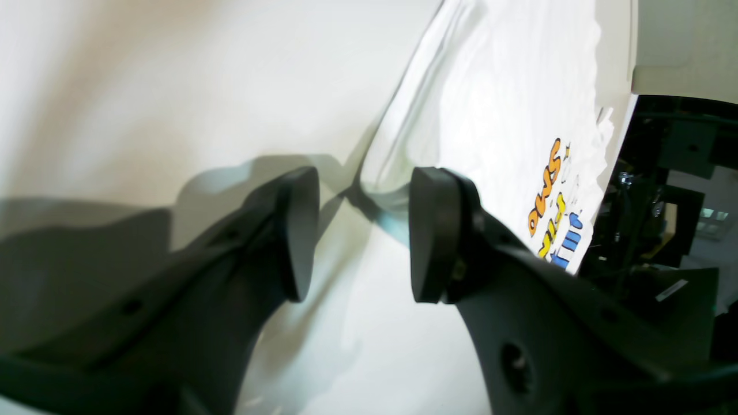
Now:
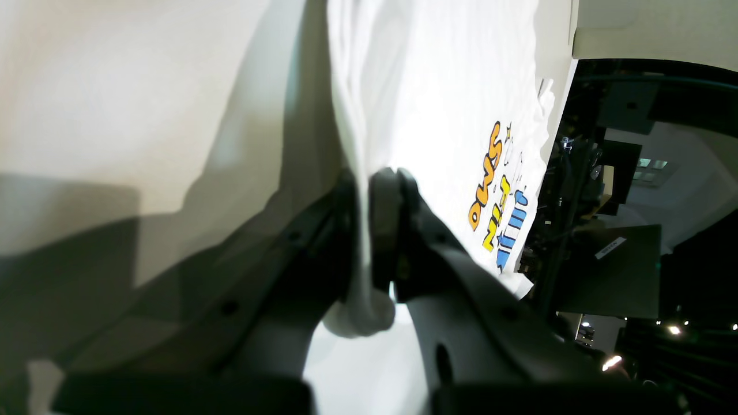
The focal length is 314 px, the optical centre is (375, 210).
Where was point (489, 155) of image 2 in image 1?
[548, 168]
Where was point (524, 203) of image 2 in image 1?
[579, 226]
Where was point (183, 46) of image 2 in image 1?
[366, 48]
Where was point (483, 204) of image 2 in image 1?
[540, 214]
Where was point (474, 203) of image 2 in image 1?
[533, 211]
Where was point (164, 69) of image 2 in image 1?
[356, 61]
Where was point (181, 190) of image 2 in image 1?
[351, 142]
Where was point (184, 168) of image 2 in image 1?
[355, 127]
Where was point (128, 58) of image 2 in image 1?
[341, 52]
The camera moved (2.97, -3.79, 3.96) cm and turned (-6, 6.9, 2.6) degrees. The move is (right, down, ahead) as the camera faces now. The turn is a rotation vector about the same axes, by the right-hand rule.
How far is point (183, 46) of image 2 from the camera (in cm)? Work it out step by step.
In image 1: (366, 48)
Lens distortion: small
With the camera's turn undone = (366, 48) rotated by (6, -6.9, -2.6) degrees = (317, 3)
Shift in x = 317 - 183 = 134 px
Pixels from centre = 317 - 375 = -58 px
Depth = (focal length * move right - pixels from centre * move ahead) / shift = (314 * 2.97 - (-58) * 3.96) / 134 = (932.58 - (-229.68)) / 134 = 1162.26 / 134 = 8.7 cm
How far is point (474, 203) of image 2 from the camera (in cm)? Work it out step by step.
In image 1: (533, 211)
Lens distortion: small
With the camera's turn undone = (533, 211) rotated by (6, -6.9, -2.6) degrees = (488, 173)
Shift in y = 173 - 203 = -30 px
Pixels from centre = 173 - 210 = -37 px
Depth = (focal length * move down - pixels from centre * move ahead) / shift = (314 * (-3.79) - (-37) * 3.96) / (-30) = (-1190.06 - (-146.52)) / (-30) = -1043.54 / (-30) = 34.8 cm
